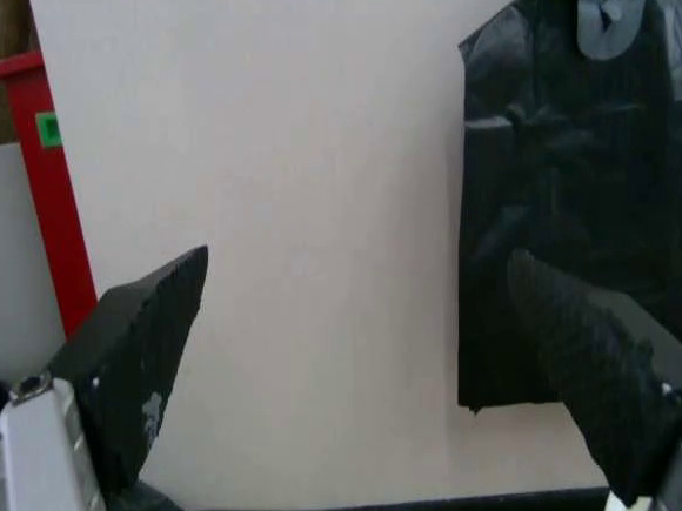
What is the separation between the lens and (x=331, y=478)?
582 millimetres

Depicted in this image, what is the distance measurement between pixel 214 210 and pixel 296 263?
0.377 feet

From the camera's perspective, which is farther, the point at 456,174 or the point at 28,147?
the point at 28,147

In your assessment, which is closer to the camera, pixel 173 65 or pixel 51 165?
pixel 173 65

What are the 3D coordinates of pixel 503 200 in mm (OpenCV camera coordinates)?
(171, -43, 404)

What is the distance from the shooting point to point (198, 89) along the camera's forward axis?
0.437 metres

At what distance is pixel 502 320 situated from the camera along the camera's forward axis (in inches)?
17.31

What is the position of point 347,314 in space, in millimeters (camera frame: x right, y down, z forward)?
(9, 59, 508)

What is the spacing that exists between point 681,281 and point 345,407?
406 millimetres

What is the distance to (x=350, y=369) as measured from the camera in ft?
1.738

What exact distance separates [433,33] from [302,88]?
0.506 feet

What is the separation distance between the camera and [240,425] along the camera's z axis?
0.551m

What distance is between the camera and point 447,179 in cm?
46.9

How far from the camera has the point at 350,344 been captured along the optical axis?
52.0 centimetres

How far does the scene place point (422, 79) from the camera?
44.3 cm

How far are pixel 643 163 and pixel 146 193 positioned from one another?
552 millimetres

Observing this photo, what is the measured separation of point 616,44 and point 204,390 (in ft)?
1.878

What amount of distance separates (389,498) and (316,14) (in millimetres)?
527

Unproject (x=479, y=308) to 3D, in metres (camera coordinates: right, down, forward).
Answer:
(0.157, 0.045, 0.435)

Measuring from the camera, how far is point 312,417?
55.0 centimetres

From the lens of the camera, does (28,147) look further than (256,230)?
Yes
